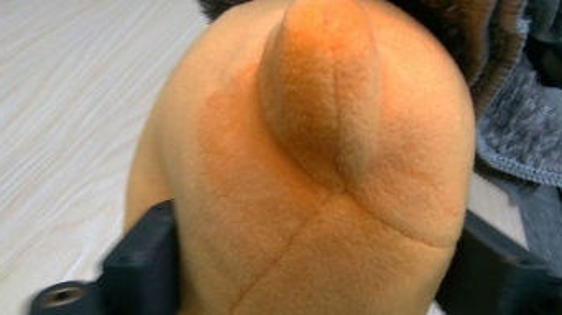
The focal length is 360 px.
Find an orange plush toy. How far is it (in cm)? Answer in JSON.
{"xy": [304, 151], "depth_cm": 6.2}
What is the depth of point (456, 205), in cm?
6.6
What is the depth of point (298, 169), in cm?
6.4
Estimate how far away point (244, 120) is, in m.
0.066
